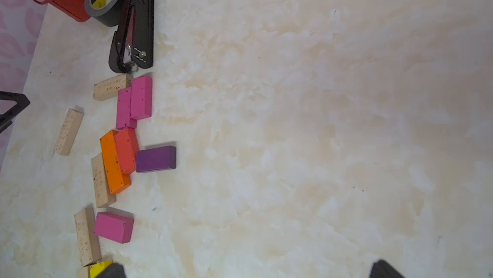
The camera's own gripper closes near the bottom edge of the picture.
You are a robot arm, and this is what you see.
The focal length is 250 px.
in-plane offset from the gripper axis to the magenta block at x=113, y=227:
left 18.3 cm, then down 17.7 cm
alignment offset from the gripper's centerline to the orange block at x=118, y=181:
left 18.3 cm, then down 13.1 cm
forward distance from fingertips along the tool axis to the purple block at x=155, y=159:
22.9 cm
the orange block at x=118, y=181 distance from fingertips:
32.4 cm
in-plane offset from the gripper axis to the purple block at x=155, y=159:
left 12.2 cm, then down 9.4 cm
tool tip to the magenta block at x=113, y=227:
32.0 cm
